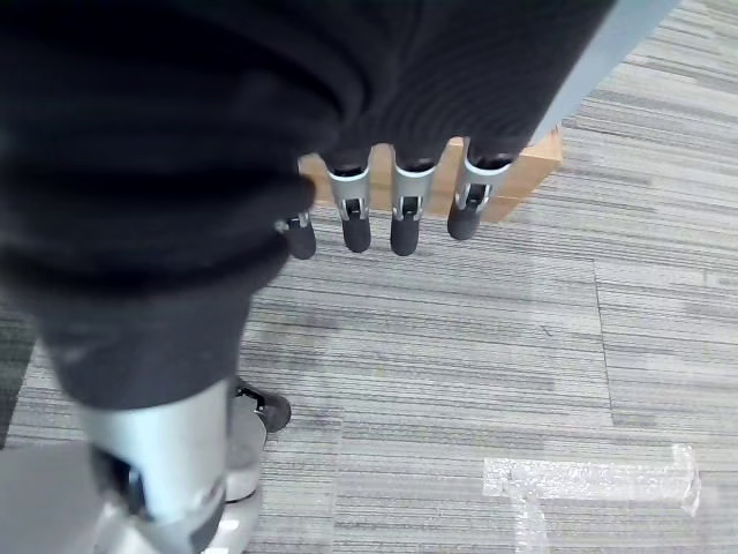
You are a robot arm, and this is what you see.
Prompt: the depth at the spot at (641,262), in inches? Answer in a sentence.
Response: From the viewpoint of this photo, the spot at (641,262) is 27.4 in away.

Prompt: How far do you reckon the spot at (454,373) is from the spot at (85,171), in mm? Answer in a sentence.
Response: The vector from the spot at (454,373) to the spot at (85,171) has a length of 601 mm.

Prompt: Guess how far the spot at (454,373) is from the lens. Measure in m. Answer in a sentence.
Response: The camera sees the spot at (454,373) at a depth of 0.595 m.

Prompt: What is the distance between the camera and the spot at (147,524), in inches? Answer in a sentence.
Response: Seen from the camera, the spot at (147,524) lies at a depth of 4.8 in.

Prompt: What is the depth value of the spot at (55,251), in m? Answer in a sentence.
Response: Looking through the camera, the spot at (55,251) is about 0.055 m away.

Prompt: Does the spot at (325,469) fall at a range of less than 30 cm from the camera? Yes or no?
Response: No.

